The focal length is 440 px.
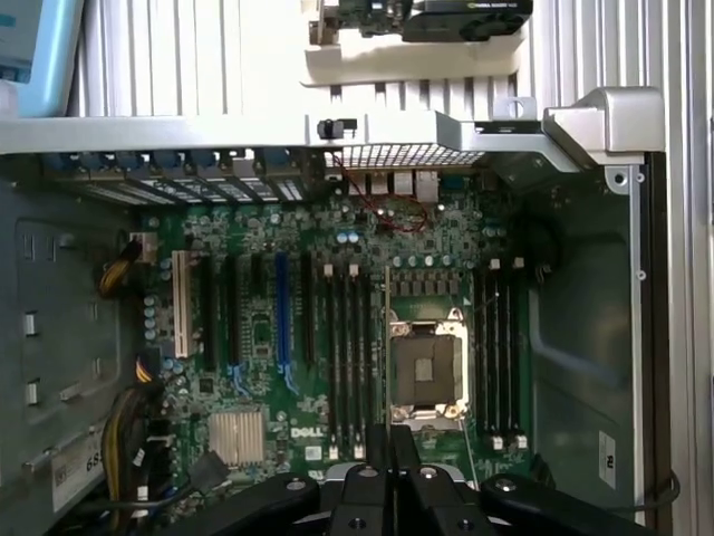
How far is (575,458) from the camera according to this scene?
304mm

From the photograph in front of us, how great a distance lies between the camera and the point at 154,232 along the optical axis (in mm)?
364

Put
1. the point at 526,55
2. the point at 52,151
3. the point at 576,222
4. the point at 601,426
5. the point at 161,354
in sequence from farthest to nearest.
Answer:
the point at 526,55, the point at 161,354, the point at 576,222, the point at 601,426, the point at 52,151

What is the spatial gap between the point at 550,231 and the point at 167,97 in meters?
0.338

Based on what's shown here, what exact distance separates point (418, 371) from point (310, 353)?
9.3 centimetres

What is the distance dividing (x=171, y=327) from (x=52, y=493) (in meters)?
0.139

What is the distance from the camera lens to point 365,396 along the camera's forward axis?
0.370 metres

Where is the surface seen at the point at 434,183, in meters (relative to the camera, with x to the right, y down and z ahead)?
(0.061, -0.070, 0.343)

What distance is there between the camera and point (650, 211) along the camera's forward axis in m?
0.224

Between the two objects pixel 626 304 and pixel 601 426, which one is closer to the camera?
pixel 626 304

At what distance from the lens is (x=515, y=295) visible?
1.225 feet

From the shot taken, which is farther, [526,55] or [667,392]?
[526,55]

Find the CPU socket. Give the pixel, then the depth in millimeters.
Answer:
[427,367], 373 millimeters

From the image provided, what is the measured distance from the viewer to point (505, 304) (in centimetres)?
37.3

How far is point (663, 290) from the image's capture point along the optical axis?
8.84 inches

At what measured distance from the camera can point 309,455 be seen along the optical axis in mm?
371

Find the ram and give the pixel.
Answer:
(386, 336)

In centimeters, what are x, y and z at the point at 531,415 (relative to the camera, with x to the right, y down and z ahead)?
(15.0, 12.2, 37.3)

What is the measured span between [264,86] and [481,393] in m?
0.326
